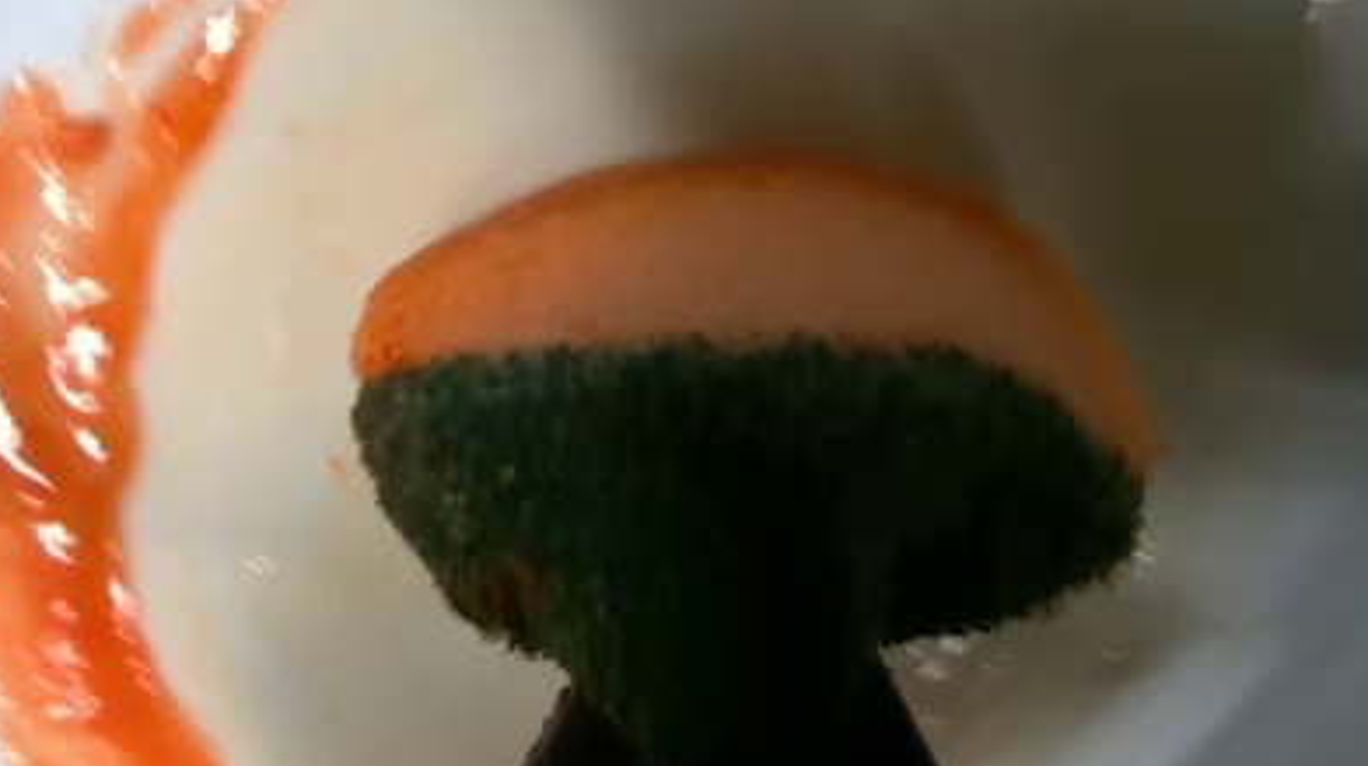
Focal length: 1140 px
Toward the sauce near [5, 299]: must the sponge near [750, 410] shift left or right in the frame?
left
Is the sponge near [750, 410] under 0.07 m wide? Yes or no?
yes
